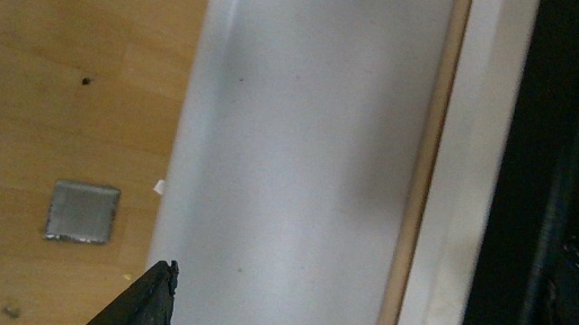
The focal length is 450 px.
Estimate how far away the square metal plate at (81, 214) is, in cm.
86.2
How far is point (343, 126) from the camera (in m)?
0.272
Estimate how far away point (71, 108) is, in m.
0.844
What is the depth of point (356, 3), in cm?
26.9
